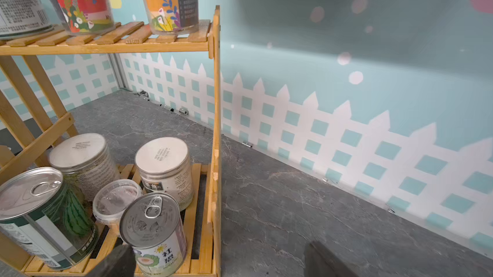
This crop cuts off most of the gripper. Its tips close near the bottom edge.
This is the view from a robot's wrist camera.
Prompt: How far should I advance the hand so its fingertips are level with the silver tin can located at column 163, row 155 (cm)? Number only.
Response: 21.1

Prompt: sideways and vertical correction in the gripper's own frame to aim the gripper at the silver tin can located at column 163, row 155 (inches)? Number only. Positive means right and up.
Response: (-3.5, -2.4)

